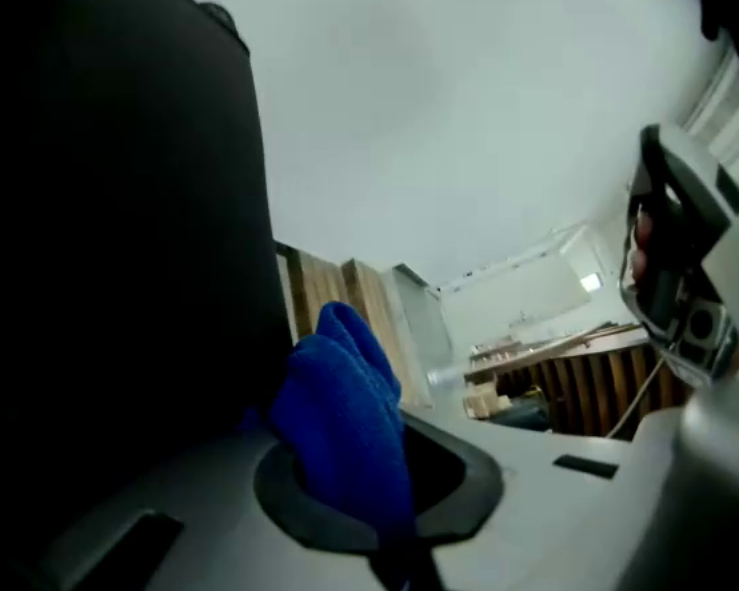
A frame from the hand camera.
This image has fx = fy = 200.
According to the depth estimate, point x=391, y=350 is 1.16 metres from the camera.
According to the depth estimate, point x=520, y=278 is 2.40 metres from the camera.
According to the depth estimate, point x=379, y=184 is 0.73 metres from the camera.
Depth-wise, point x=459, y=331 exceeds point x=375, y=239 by 1.48 metres.
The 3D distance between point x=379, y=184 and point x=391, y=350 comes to 0.87 metres.
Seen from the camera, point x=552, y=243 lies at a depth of 2.21 metres.
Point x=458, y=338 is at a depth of 2.51 metres.
